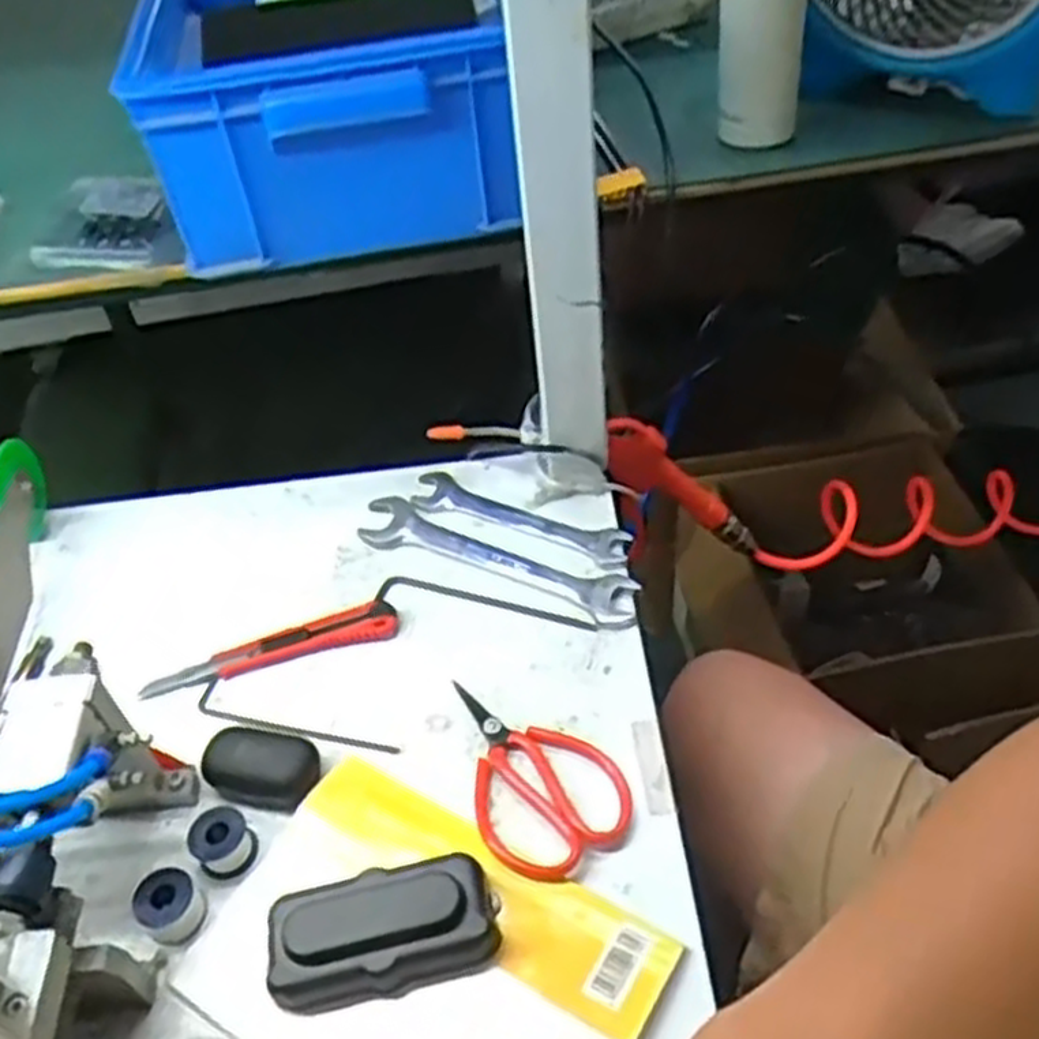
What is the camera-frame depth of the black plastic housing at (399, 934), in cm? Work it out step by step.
Opposite edges: (268, 963), (496, 910)
Physical size across the view ≈ 11.0 cm
Apparent size = √((496 - 268)² + (963 - 910)²) = 234 px
Focal length ≈ 1000 px
Distance from the camera = focal length × physical size / apparent size = 1000 × 11.0 / 234 = 47.0 cm
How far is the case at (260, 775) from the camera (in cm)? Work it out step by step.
Opposite edges: (202, 756), (319, 779)
Physical size across the view ≈ 6.5 cm
Apparent size = √((319 - 202)² + (779 - 756)²) = 119 px
Distance from the camera = focal length × physical size / apparent size = 1000 × 6.5 / 119 = 54.6 cm
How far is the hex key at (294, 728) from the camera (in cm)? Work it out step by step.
Opposite edges: (205, 685), (397, 755)
Physical size across the view ≈ 11.6 cm
Apparent size = √((397 - 205)² + (755 - 685)²) = 204 px
Distance from the camera = focal length × physical size / apparent size = 1000 × 11.6 / 204 = 56.9 cm
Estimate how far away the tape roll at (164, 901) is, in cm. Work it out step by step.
Opposite edges: (169, 866), (169, 945)
Physical size across the view ≈ 3.9 cm
Apparent size = 945 - 866 = 79 px
Distance from the camera = focal length × physical size / apparent size = 1000 × 3.9 / 79 = 49.4 cm
